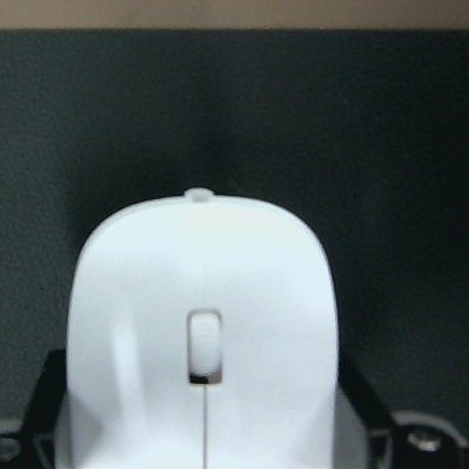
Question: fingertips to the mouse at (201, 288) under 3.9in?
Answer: yes

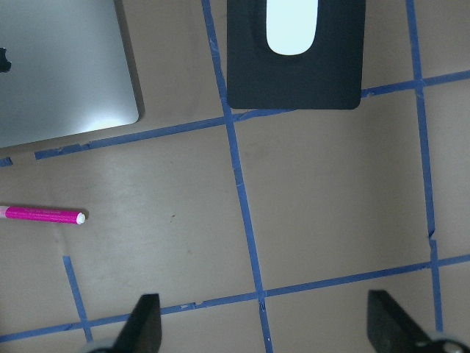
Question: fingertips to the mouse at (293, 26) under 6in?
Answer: no

